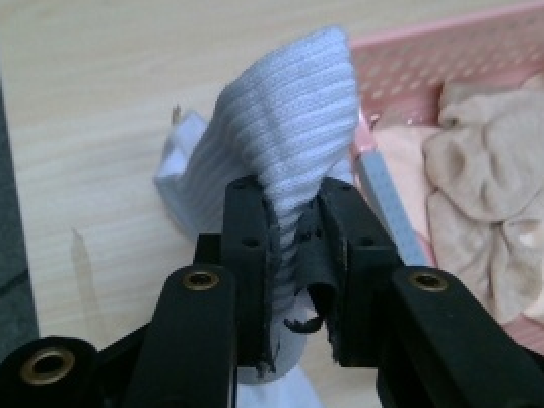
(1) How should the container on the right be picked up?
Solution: By its rim, keeping it level.
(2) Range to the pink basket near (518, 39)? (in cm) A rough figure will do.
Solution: 30
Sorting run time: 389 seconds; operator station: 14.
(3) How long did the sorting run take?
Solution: The sorting run took 389 seconds.
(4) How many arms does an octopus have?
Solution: An octopus has eight arms.
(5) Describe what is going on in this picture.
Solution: A black two-fingered gripper is pinching a pale, ribbed piece of fabric that looks like a sock above a light wood-look surface. To the right is a pink basket with holes in its side, holding crumpled beige fabric.
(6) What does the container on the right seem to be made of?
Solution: Plastic.
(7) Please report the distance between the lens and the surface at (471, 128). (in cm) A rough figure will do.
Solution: 31
